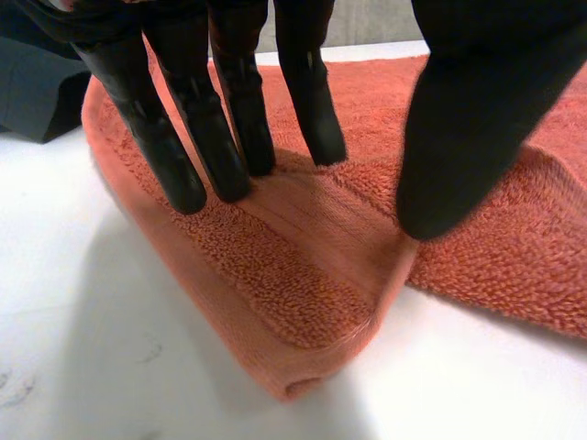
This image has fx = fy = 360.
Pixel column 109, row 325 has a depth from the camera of 0.115 m.
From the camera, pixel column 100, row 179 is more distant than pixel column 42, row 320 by 0.082 m.
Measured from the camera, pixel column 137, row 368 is 0.102 m away.
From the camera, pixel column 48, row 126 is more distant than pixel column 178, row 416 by 0.159 m.
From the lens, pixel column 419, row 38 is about 0.621 m away.
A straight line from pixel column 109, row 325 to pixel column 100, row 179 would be 0.112 m long.
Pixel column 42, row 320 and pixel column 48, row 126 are 0.188 m apart.
